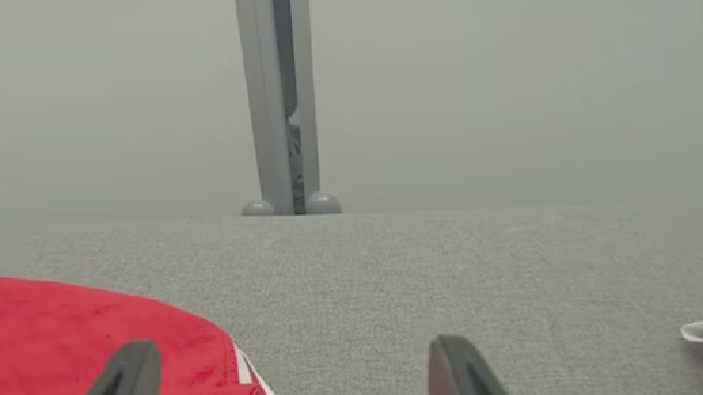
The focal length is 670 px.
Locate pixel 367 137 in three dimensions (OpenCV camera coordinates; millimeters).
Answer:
(14, -62, 741)

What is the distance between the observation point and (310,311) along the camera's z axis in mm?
337

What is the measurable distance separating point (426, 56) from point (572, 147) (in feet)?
0.601

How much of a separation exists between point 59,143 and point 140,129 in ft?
0.311

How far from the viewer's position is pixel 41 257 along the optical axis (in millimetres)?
409

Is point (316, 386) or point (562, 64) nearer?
point (316, 386)

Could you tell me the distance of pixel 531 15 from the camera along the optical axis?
683 millimetres

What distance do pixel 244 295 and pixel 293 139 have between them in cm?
41.2

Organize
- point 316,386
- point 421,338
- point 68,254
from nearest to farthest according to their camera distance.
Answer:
1. point 316,386
2. point 421,338
3. point 68,254

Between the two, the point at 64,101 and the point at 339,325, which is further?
the point at 64,101

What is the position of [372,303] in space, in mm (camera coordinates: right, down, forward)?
(10, 54, 342)

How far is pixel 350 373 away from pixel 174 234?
19.5 centimetres

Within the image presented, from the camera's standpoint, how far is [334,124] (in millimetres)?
735

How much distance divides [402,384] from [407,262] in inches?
4.49

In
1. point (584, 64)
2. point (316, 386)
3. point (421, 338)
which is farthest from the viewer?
point (584, 64)

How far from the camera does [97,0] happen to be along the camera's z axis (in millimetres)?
665

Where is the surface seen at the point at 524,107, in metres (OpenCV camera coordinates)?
(0.173, -0.088, 0.723)

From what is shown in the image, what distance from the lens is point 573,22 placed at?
2.247ft

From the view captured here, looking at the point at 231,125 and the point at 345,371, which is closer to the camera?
the point at 345,371

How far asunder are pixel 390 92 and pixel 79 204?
0.373 meters

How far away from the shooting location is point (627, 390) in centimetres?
28.2

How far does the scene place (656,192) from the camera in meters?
0.754

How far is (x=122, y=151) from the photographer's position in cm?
73.2
